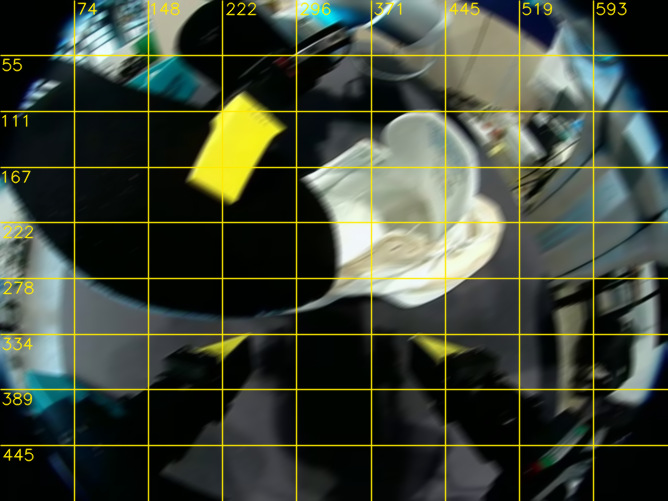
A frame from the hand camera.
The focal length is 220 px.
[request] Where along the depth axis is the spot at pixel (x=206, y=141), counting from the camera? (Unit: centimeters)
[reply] 7
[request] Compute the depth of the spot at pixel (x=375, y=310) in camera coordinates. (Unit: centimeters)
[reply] 21
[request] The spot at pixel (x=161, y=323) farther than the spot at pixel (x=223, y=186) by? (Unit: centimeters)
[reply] 13
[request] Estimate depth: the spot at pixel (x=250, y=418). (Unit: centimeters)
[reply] 17
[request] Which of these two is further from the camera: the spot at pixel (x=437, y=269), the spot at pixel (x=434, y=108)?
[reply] spot at pixel (x=434, y=108)
